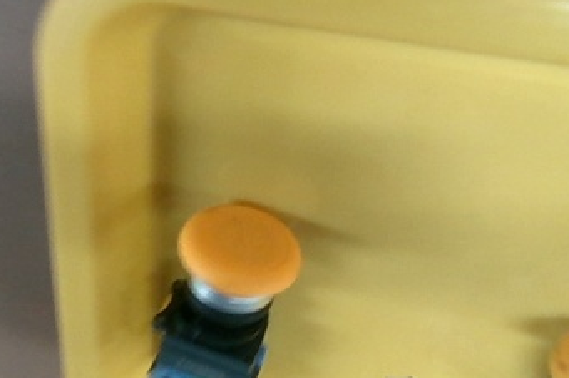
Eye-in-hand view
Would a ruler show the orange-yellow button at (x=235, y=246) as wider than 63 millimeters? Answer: nope
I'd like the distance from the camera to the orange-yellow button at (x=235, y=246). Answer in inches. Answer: 8.3 inches
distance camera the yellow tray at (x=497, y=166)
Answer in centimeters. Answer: 19.5 centimeters
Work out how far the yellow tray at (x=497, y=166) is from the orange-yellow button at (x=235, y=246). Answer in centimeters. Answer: 8.5 centimeters
